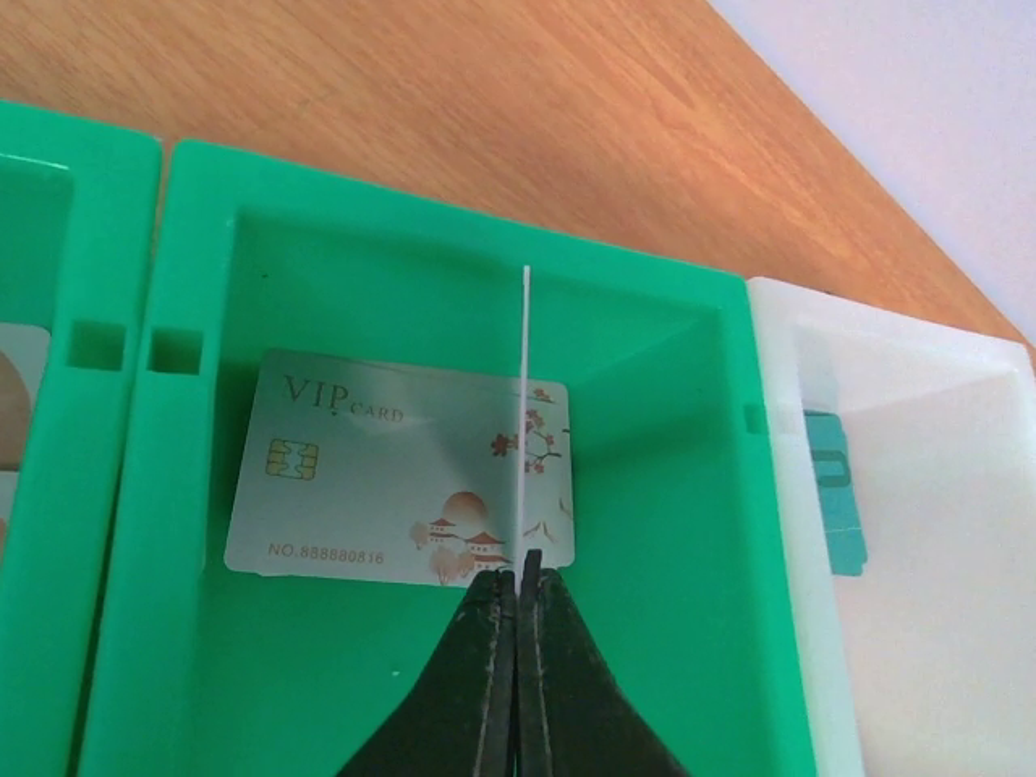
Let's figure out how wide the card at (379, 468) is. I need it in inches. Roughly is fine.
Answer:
2 inches
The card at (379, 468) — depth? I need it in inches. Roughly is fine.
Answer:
6 inches
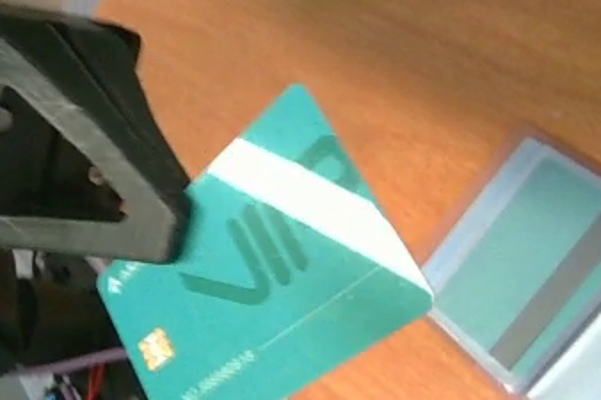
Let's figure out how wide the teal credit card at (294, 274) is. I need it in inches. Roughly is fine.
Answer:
2 inches
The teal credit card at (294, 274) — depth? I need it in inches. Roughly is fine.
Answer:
6 inches
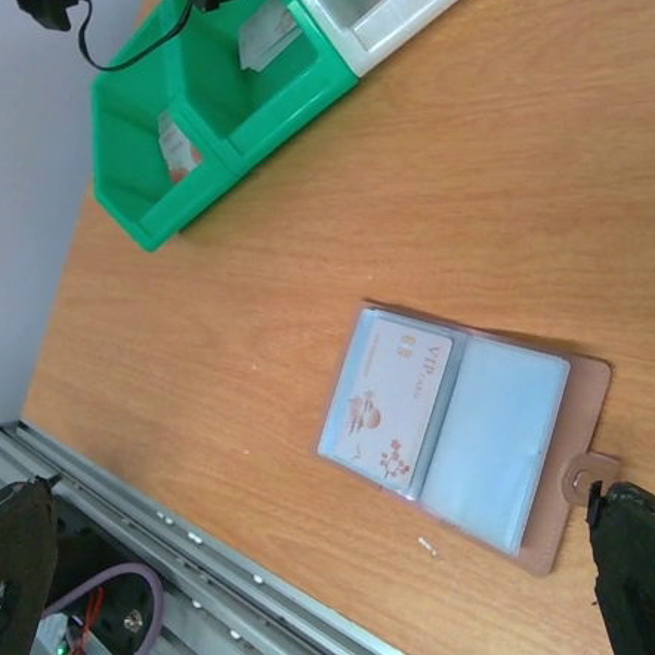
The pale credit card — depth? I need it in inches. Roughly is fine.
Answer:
13 inches
